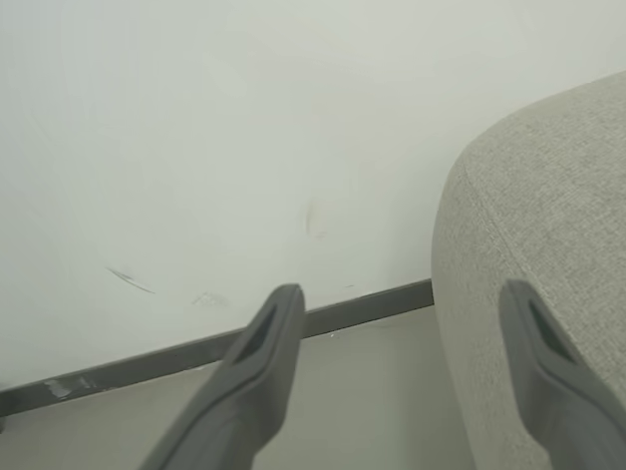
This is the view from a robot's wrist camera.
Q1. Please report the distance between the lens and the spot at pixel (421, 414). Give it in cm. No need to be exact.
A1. 58

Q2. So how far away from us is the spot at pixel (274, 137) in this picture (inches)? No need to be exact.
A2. 25

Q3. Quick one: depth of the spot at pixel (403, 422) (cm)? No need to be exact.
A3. 58

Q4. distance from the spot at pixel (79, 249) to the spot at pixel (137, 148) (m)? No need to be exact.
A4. 0.18

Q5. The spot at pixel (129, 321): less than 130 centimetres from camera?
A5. Yes

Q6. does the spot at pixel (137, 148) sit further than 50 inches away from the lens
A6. No

